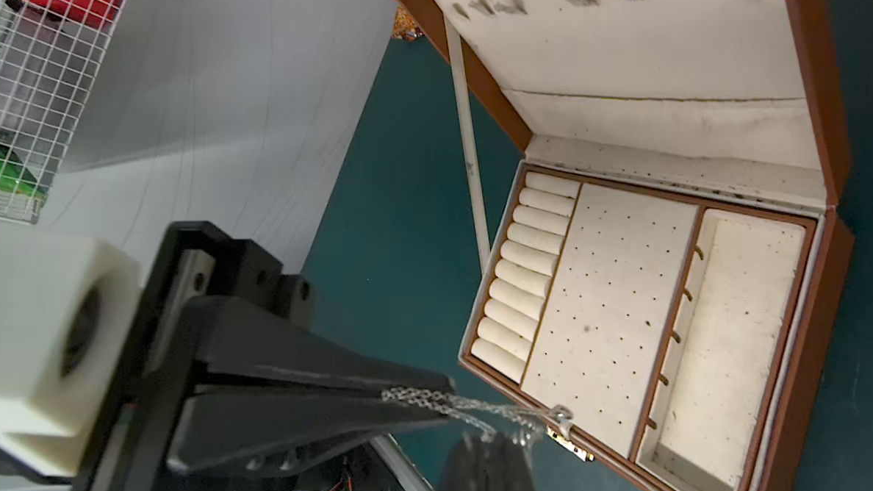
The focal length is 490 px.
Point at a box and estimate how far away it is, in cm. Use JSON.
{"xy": [644, 34], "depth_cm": 25.2}
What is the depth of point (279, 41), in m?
0.722
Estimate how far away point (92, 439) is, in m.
0.146
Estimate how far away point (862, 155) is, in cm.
31.1
